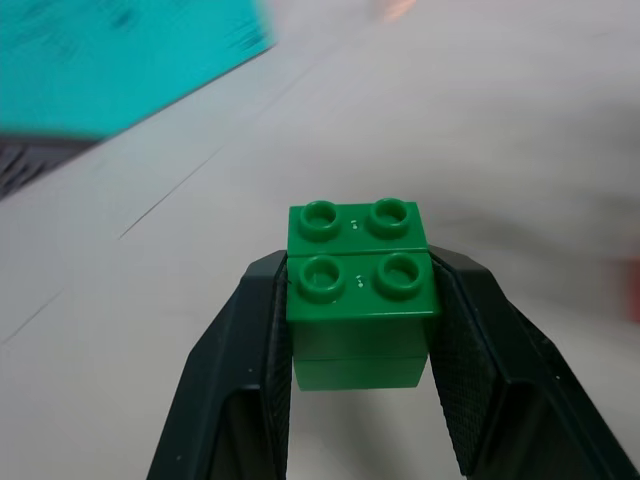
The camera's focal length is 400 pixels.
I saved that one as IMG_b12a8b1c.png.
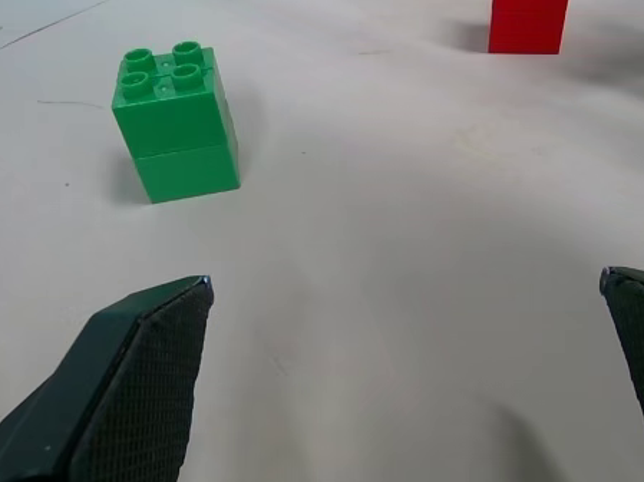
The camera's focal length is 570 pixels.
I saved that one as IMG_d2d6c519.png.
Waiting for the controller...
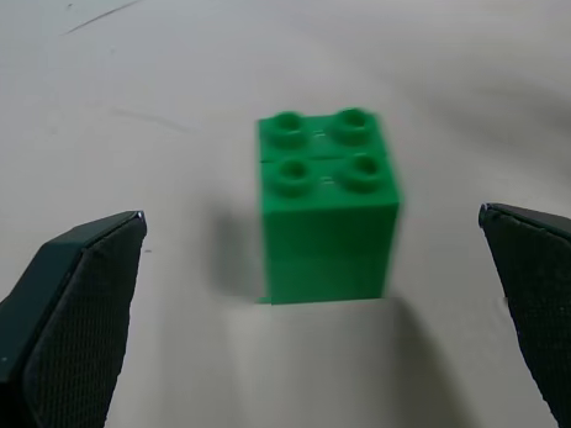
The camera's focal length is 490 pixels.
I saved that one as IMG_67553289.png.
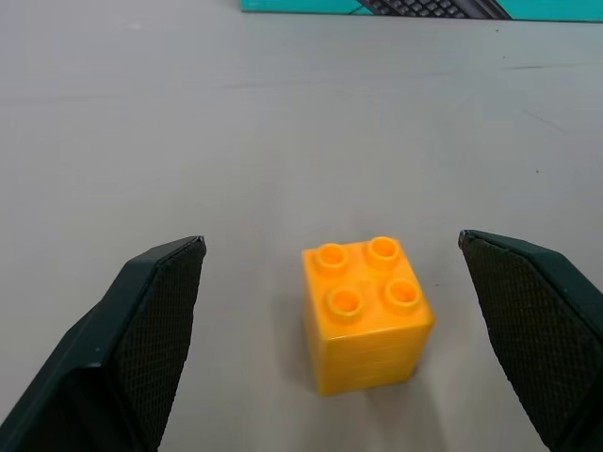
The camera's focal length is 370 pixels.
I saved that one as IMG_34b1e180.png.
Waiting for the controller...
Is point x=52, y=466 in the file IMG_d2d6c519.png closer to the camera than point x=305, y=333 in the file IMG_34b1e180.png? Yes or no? yes
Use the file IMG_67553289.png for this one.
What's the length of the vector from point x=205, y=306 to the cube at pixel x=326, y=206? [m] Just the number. 0.049
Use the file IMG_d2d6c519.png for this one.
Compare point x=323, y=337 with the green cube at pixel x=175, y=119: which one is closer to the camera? point x=323, y=337
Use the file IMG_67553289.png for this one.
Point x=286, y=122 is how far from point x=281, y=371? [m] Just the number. 0.060
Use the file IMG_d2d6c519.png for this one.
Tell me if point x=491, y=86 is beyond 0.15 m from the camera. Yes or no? yes
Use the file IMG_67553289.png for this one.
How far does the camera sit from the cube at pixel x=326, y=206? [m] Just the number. 0.101
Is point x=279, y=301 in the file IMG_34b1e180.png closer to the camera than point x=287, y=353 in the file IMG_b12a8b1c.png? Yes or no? no
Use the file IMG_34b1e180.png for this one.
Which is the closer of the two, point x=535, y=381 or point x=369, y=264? point x=535, y=381
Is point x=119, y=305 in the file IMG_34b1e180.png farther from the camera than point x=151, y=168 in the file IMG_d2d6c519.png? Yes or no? no
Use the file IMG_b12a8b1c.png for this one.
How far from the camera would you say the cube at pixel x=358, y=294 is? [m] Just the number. 0.078
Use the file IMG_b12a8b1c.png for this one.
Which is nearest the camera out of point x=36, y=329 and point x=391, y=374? point x=391, y=374
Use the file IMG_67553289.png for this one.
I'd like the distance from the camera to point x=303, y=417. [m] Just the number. 0.109
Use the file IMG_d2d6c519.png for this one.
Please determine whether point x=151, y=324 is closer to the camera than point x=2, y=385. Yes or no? yes
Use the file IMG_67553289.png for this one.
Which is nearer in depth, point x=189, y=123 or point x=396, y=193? point x=396, y=193
